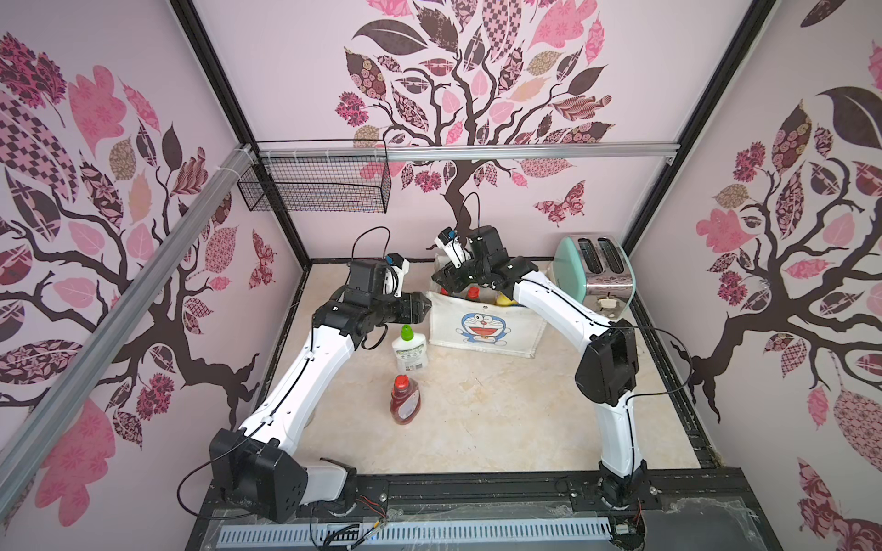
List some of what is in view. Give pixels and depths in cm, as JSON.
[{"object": "black wire basket", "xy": [355, 171], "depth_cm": 95.9}, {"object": "dark red soap bottle", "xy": [405, 400], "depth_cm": 77.4}, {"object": "black corner frame post", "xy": [249, 139], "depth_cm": 88.9}]
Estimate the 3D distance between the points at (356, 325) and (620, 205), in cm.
102.0
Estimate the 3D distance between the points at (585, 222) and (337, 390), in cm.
98.6
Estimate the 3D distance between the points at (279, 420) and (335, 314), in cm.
17.5
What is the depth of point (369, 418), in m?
0.88
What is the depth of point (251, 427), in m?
0.41
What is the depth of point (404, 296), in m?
0.69
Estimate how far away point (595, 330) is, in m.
0.55
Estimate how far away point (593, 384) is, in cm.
55.2
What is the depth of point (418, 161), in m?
1.00
